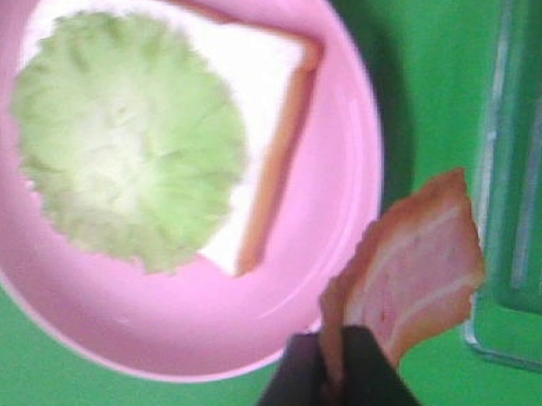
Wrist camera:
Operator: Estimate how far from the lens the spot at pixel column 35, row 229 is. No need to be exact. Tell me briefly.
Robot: Maybe 35 cm.
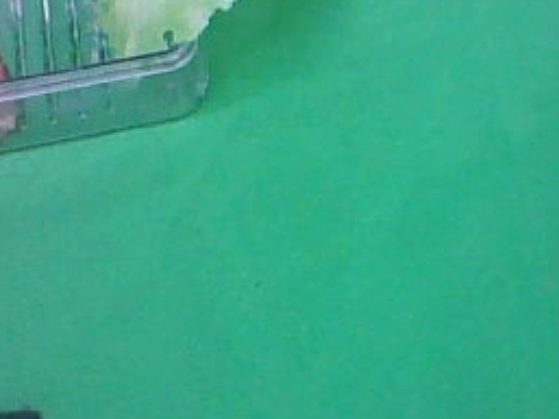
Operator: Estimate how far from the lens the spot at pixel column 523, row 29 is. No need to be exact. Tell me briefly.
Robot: Maybe 41 cm.
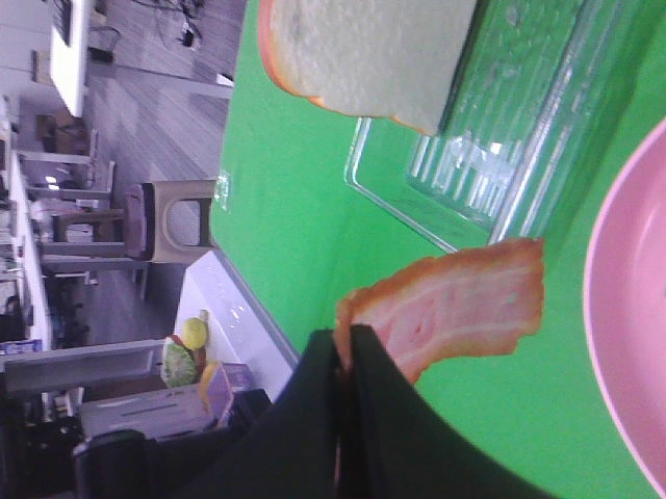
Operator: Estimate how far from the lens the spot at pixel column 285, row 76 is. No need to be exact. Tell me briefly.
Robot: Maybe 30 cm.
